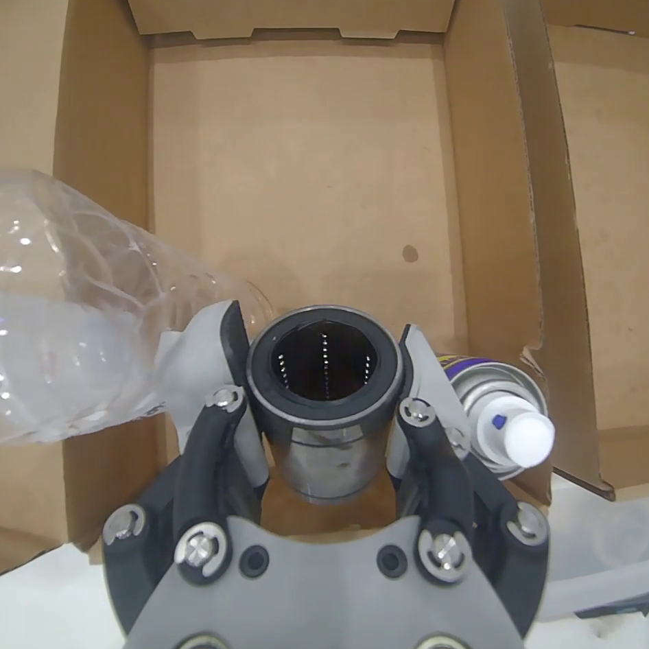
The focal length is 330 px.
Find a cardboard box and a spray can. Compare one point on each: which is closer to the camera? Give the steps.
Cardboard box: at (641, 57), depth ≈ 22.7 cm
Spray can: at (508, 414), depth ≈ 10.8 cm
Comparison: 10.8 < 22.7
Closer to the camera: spray can
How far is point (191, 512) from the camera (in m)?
0.068
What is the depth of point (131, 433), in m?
0.180
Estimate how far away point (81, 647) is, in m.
0.193
